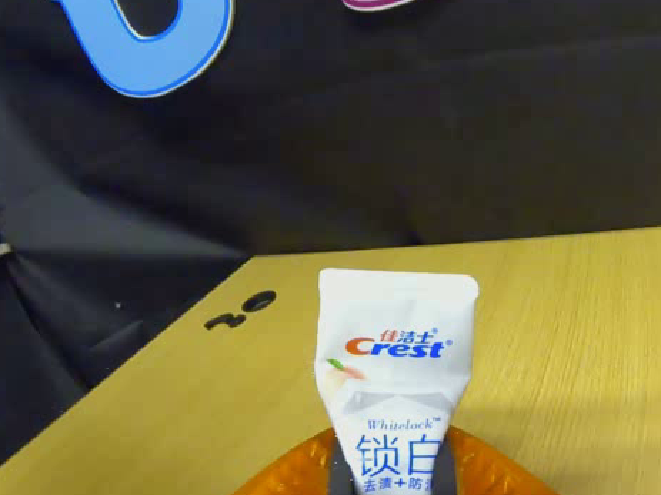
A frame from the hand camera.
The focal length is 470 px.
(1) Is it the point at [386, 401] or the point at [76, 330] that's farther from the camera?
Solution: point at [76, 330]
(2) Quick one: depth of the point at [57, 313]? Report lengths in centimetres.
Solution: 86.1
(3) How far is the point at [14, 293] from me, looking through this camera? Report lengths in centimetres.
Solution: 83.8
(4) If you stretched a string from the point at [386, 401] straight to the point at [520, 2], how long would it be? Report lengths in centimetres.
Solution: 38.5
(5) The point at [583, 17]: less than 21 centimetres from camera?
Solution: no
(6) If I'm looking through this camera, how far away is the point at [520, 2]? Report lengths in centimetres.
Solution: 32.2
